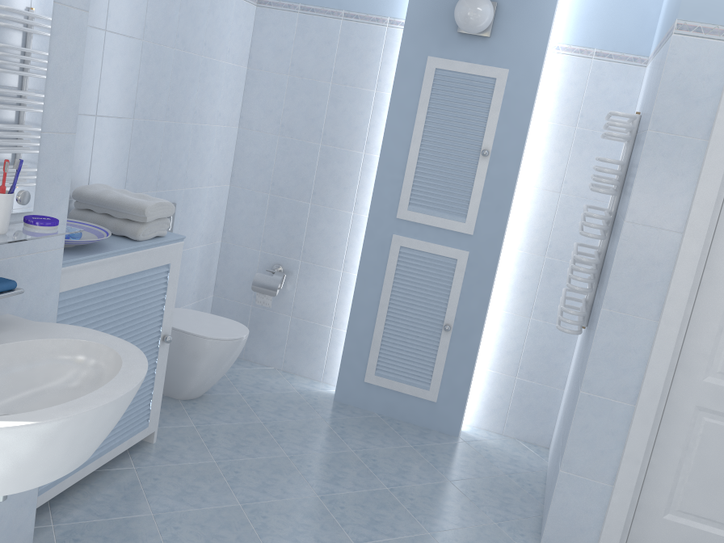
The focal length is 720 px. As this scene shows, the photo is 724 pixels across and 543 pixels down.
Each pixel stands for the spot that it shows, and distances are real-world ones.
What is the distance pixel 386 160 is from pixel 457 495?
5.40 feet

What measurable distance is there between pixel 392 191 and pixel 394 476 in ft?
4.57

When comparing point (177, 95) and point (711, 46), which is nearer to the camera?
point (711, 46)

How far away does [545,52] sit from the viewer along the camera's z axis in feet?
11.0

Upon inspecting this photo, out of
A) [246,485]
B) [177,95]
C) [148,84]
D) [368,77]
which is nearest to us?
[246,485]

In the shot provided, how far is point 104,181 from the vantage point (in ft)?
9.89

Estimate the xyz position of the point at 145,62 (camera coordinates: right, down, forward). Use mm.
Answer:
(-936, -901, 3079)

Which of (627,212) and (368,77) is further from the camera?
(368,77)

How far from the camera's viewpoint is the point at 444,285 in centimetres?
365

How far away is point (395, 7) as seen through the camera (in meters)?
3.70

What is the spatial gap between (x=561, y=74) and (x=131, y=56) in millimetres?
2022

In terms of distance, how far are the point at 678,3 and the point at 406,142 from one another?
143 cm

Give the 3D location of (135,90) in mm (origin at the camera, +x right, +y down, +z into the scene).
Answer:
(-972, -774, 3063)

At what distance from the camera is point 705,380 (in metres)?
2.71

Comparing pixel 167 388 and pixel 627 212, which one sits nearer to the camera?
pixel 627 212

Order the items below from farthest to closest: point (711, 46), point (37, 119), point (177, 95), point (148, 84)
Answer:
point (177, 95) > point (148, 84) > point (711, 46) > point (37, 119)

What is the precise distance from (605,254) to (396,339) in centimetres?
118

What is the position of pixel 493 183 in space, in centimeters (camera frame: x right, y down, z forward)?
(64, -43, 350)

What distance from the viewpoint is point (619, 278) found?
8.64 ft

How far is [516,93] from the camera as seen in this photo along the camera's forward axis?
3.40 metres

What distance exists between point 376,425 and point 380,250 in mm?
901

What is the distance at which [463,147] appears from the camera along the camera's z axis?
138 inches

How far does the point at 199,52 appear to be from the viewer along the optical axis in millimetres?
3480
